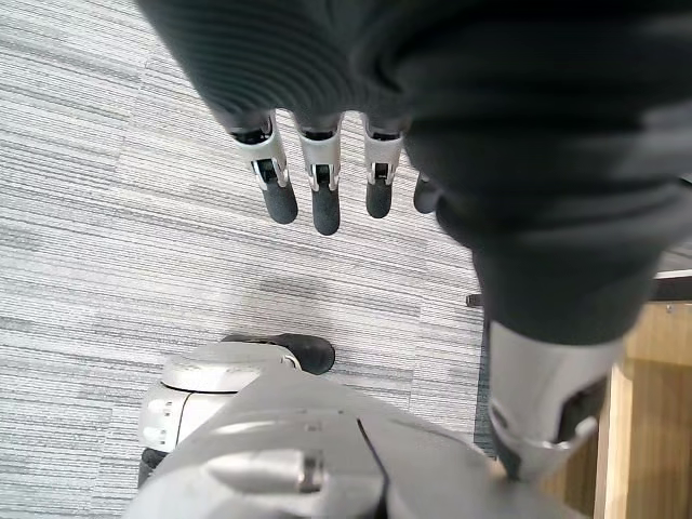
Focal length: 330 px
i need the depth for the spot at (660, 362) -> The spot at (660, 362) sits about 378 millimetres away.
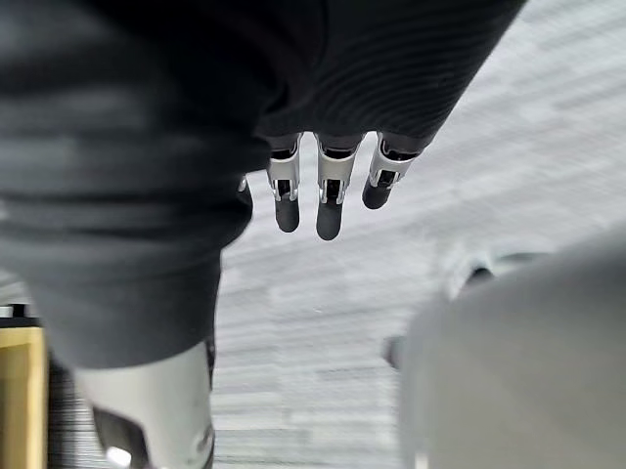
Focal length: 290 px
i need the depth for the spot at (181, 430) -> The spot at (181, 430) sits about 62 millimetres away.
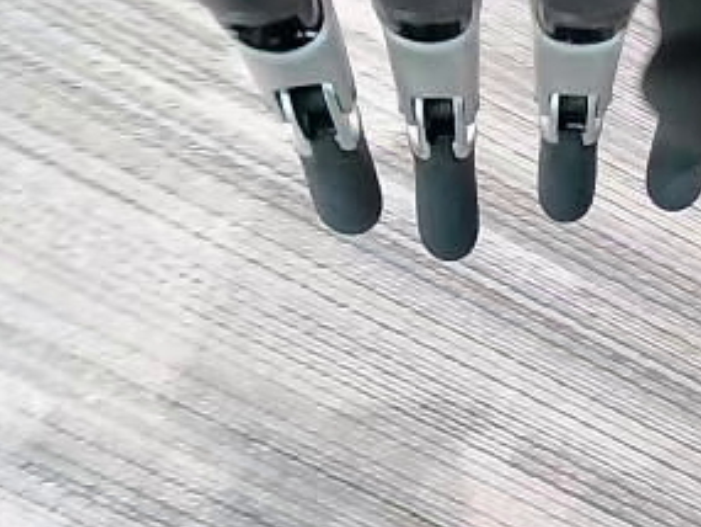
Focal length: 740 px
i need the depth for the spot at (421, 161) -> The spot at (421, 161) sits about 164 millimetres away.
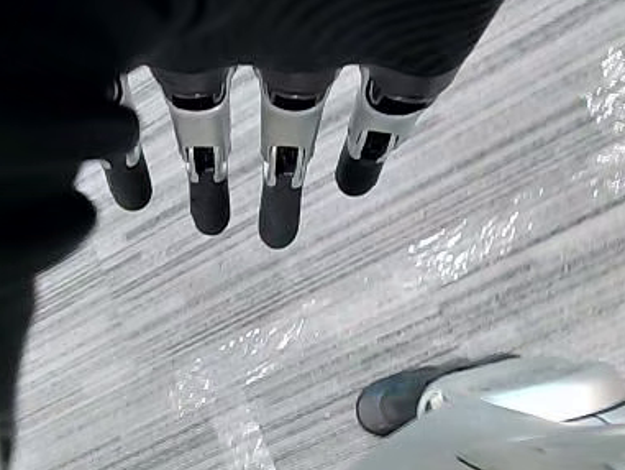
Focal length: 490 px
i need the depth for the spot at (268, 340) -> The spot at (268, 340) sits about 598 millimetres away.
